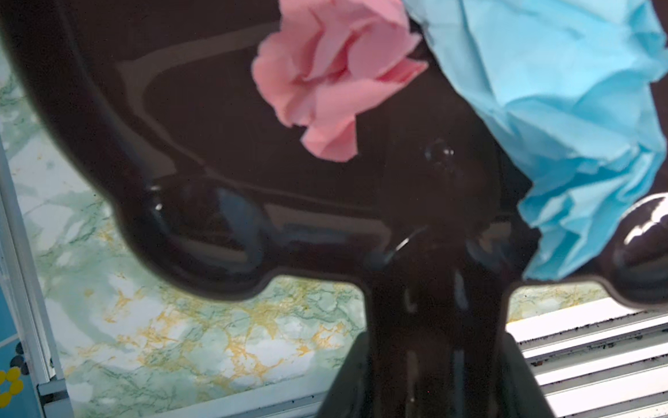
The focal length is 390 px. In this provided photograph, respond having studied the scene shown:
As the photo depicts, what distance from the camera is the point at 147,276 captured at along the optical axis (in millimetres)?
420

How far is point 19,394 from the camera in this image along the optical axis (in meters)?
0.521

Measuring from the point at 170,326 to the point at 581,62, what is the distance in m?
0.427

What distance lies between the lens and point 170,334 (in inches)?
16.74

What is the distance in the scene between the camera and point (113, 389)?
0.450 m

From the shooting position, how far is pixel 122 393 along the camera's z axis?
44.8 centimetres

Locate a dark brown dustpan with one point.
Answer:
[192, 62]

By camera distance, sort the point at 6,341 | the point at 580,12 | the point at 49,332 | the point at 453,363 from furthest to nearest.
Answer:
the point at 6,341 → the point at 49,332 → the point at 453,363 → the point at 580,12

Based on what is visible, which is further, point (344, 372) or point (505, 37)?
point (344, 372)

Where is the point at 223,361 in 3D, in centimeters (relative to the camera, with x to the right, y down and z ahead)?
(-9.0, 12.2, 41.6)

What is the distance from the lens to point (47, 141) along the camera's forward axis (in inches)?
16.60

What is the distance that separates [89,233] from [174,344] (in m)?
0.122

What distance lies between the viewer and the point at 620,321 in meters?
0.328

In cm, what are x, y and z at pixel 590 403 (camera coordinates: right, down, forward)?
(22.7, 16.2, 33.1)

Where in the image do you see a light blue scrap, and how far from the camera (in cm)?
[531,7], 5.2 cm

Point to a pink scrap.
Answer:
(329, 62)

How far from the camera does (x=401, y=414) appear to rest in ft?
0.241

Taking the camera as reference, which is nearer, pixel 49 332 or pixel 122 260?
pixel 122 260

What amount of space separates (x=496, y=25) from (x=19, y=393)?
59.7cm

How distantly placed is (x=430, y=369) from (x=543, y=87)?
0.181 ft
